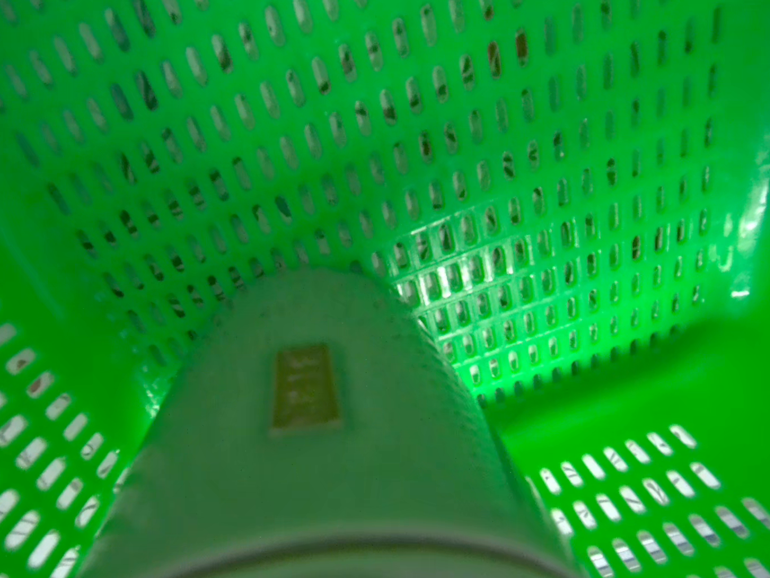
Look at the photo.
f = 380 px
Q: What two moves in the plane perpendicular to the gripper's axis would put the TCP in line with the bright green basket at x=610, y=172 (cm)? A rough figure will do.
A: It's 7 centimetres to the right and 8 centimetres up in the gripper's frame.
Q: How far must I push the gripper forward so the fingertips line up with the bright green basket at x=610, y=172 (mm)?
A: I'd say 45 millimetres.
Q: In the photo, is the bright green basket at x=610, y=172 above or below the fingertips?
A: In the photo, the bright green basket at x=610, y=172 is above the fingertips.
